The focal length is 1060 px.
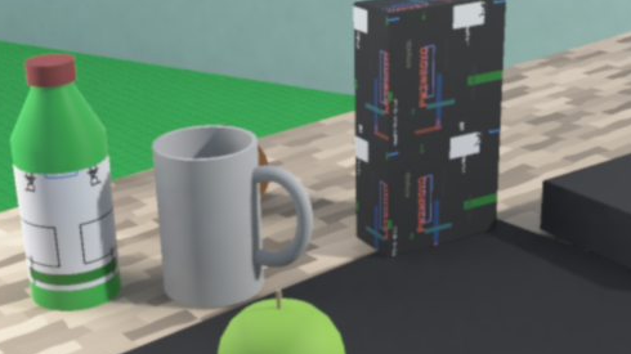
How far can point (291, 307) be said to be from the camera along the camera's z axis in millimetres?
533

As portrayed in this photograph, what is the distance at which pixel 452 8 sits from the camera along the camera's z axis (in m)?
0.684

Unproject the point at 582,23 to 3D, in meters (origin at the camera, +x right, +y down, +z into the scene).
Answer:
(0.698, -0.401, 2.837)

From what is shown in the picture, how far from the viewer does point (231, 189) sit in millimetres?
637

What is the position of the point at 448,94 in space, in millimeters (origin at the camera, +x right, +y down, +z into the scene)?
(87, -54, 704)

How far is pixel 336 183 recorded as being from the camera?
860mm

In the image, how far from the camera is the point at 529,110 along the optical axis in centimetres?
102.6

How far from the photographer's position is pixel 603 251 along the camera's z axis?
0.716m

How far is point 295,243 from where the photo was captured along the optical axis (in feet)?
2.151

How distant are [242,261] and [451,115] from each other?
0.173 m

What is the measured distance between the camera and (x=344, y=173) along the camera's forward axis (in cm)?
88.1

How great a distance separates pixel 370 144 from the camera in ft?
2.334

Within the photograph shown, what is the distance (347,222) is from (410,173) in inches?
3.74

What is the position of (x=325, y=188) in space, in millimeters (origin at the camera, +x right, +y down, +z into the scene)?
(8, 9, 850)

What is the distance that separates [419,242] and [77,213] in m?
0.236

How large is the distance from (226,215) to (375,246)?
134mm
